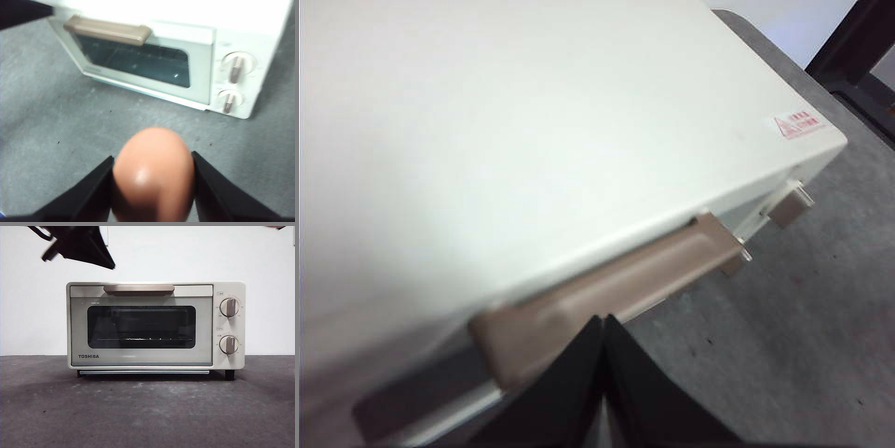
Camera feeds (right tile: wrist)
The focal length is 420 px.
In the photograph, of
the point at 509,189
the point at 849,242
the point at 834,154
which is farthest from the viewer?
the point at 849,242

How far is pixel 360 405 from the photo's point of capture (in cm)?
15.4

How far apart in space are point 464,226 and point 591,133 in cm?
8.4

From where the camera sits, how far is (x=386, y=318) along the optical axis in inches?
4.98

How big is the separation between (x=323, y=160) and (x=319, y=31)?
7.9 cm

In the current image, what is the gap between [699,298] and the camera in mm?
437

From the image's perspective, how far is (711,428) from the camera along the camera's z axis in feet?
0.22

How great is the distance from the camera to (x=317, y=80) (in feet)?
0.56

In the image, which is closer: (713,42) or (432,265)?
(432,265)

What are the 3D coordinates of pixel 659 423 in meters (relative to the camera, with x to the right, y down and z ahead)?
(0.009, 0.032, 0.069)

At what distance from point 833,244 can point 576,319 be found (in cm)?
51.4

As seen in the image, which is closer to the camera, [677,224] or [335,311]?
[335,311]

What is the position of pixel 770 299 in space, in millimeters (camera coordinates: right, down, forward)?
(183, 82, 469)

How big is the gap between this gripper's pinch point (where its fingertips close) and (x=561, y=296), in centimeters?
4.6

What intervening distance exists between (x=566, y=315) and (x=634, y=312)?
3.0 centimetres

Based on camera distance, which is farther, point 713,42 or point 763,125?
point 713,42

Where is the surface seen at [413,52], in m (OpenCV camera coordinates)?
(-0.090, -0.082, 0.202)

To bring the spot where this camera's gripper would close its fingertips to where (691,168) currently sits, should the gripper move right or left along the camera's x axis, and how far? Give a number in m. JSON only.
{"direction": "right", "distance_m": 0.044}

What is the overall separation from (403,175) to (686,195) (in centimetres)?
12.3

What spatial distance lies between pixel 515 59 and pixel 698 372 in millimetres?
304

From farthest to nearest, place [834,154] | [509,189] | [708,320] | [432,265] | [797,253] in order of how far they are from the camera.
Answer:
[797,253]
[708,320]
[834,154]
[509,189]
[432,265]

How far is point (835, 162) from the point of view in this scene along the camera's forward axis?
2.293 ft

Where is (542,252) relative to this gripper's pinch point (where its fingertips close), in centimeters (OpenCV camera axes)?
(-2.4, -1.9, 3.6)

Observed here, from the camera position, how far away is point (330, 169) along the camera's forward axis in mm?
150

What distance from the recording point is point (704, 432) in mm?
66

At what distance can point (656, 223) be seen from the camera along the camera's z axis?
19.1 centimetres

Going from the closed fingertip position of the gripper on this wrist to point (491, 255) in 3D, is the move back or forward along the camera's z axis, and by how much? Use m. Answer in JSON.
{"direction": "forward", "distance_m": 0.027}
